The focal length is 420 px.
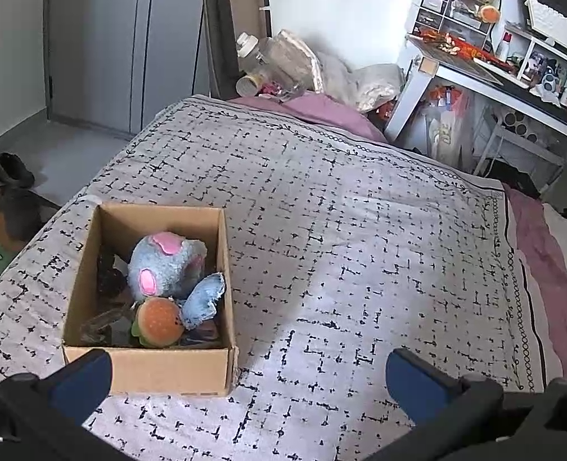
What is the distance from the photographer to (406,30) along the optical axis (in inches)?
43.41

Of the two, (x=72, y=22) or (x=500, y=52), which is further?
(x=72, y=22)

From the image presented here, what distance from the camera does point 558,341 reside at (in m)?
0.558

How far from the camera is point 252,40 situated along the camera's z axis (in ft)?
3.398

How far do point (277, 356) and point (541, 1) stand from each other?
4.311 feet

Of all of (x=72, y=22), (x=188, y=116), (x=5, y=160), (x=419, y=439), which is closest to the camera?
(x=419, y=439)

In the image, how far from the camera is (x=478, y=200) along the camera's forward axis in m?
0.834

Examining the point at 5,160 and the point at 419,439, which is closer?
the point at 419,439

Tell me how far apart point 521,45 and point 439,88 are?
0.320 metres

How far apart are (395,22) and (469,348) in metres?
1.083

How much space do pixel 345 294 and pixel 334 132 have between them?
492 mm

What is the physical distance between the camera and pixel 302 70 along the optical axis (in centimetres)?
108.6

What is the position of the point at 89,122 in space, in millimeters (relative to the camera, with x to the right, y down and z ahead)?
(-849, -487, 1675)

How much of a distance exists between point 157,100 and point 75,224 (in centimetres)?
114.9

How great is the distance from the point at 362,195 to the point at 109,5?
1283mm

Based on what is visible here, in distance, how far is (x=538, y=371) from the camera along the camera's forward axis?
515 mm

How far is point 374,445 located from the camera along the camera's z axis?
38.5 cm

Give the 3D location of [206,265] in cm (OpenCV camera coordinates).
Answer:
(-9.7, 4.4, 52.0)

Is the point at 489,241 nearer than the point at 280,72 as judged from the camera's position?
Yes

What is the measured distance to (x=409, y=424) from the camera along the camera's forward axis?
1.344 feet

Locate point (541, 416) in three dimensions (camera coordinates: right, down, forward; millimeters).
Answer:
(55, 38, 69)

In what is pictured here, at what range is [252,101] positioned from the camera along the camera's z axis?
1.015 metres

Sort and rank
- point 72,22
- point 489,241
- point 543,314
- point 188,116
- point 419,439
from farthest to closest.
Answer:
point 72,22 > point 188,116 > point 489,241 > point 543,314 > point 419,439
